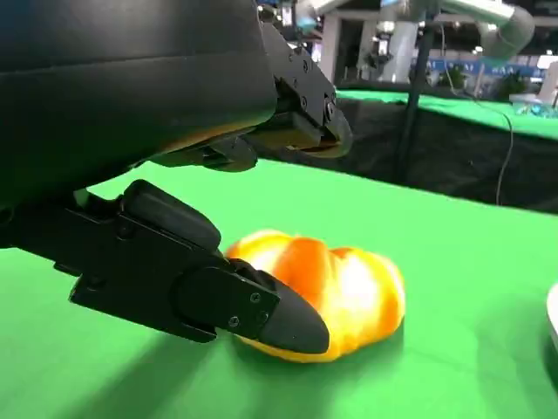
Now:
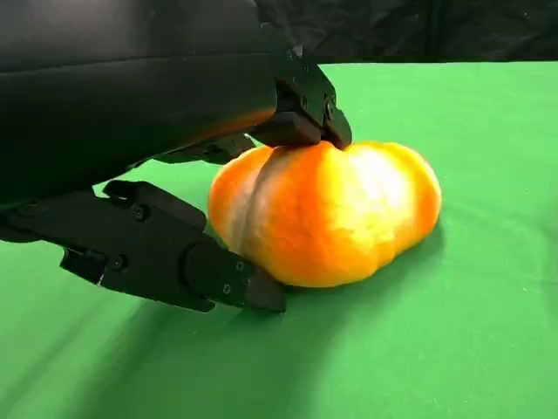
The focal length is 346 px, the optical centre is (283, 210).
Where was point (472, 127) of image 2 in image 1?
[429, 248]
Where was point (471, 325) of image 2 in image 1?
[423, 405]
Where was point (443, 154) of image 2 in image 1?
[406, 265]
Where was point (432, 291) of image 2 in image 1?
[395, 375]
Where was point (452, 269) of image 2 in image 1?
[410, 359]
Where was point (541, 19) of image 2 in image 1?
[483, 169]
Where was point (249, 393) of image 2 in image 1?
out of view
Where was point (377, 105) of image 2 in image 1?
[354, 213]
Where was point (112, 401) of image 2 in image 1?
out of view
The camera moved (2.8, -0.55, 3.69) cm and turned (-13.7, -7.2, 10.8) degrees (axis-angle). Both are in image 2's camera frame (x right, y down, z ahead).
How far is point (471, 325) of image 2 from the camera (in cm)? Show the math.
In image 1: (423, 405)
Lens distortion: small
Corrected for the turn = (423, 405) rotated by (13.7, 7.2, -10.8) degrees = (487, 285)
Disparity in y = 285 - 325 = -40 px
Pixels from centre = 285 - 210 = 75 px
Depth = (focal length × move down - pixels from centre × move ahead) / disparity = (346 × (-0.55) - 75 × 3.69) / (-40) = (-190.3 - 276.75) / (-40) = -467.05 / (-40) = 11.7 cm
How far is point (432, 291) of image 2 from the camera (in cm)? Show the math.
In image 1: (395, 375)
Lens distortion: small
Corrected for the turn = (395, 375) rotated by (13.7, 7.2, -10.8) degrees = (456, 262)
Disparity in y = 262 - 291 = -29 px
Pixels from centre = 262 - 210 = 52 px
Depth = (focal length × move down - pixels from centre × move ahead) / disparity = (346 × (-0.55) - 52 × 3.69) / (-29) = (-190.3 - 191.88) / (-29) = -382.18 / (-29) = 13.2 cm
